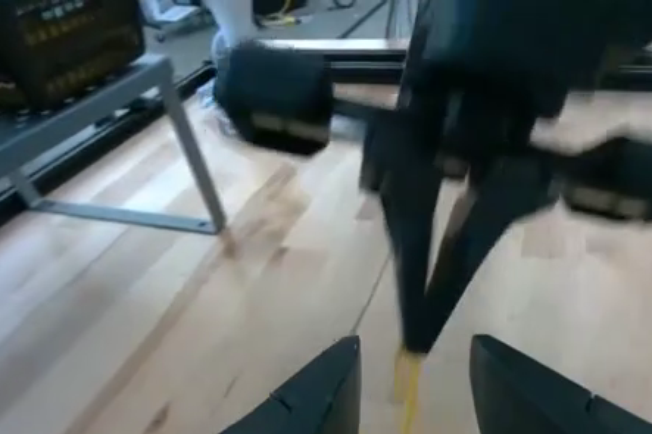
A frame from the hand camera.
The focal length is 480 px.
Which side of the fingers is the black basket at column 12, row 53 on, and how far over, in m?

Left 0.178 m

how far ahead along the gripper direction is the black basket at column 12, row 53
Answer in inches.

5.6 in

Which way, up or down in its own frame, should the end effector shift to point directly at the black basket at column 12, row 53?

Up

